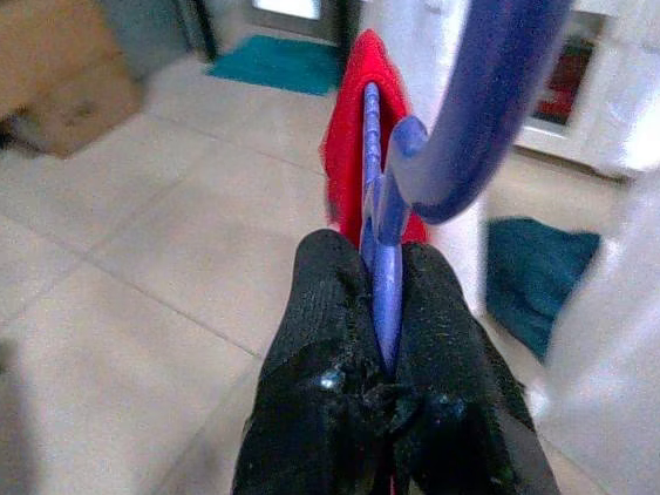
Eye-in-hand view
sensor-to-point column 654, row 14 distance: 91.5 cm
point column 640, row 119 camera distance: 47.9 cm
straight-line distance point column 462, row 343 to point column 556, row 345: 81.1 cm
point column 462, row 343 compared to point column 556, row 345, nearer: point column 462, row 343
point column 523, row 296 behind point column 458, row 138 (depth): 93.4 cm
3D distance between point column 654, row 14 and point column 16, row 409: 146.3 cm
depth of point column 16, row 409: 92.2 cm
